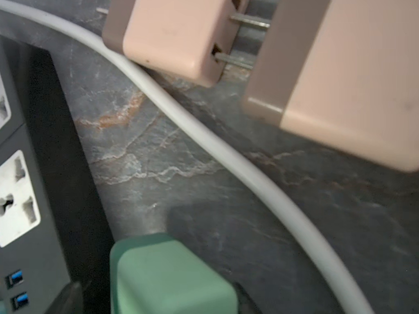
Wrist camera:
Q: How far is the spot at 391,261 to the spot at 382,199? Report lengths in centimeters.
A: 1.7 centimeters
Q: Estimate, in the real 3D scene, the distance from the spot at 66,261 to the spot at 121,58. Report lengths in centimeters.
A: 8.7 centimeters
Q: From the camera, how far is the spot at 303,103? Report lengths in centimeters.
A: 8.0 centimeters
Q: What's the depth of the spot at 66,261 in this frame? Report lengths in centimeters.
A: 10.4 centimeters
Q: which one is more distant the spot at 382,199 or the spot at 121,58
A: the spot at 121,58
